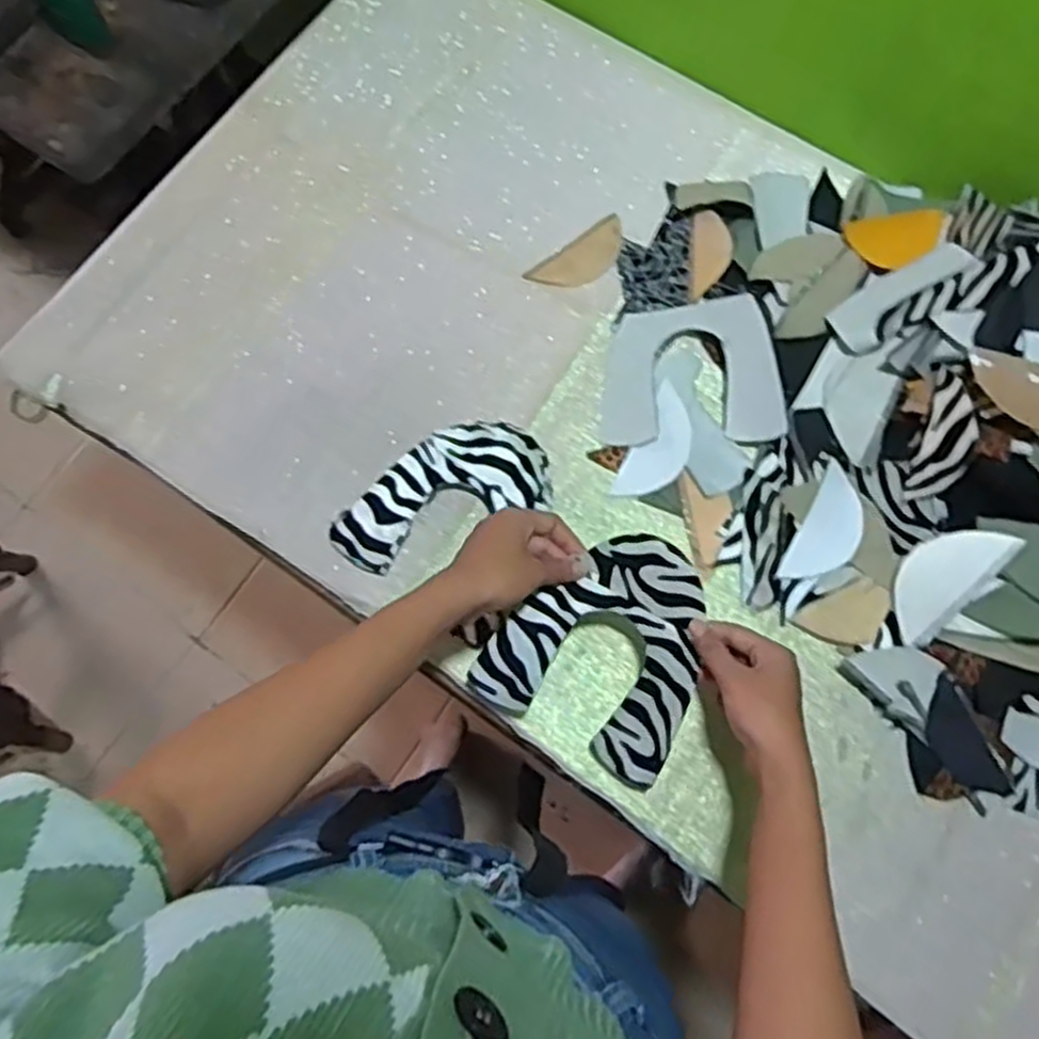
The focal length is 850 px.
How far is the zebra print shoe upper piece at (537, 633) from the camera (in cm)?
62.4
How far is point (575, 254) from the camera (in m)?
0.789
